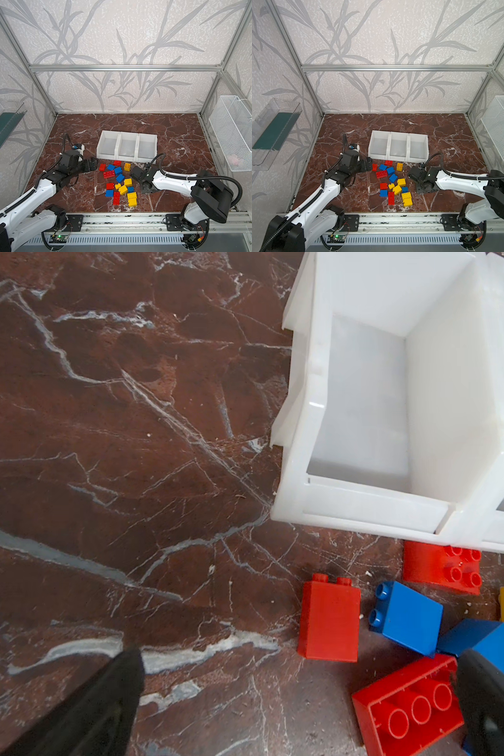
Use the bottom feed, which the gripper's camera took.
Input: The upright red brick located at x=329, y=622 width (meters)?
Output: The physical width of the upright red brick located at x=329, y=622 comes out to 0.036 m.
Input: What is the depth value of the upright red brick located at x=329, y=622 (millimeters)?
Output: The distance from the camera to the upright red brick located at x=329, y=622 is 187 mm.
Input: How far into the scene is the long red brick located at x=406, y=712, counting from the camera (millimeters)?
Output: The long red brick located at x=406, y=712 lies at roughly 184 mm from the camera.
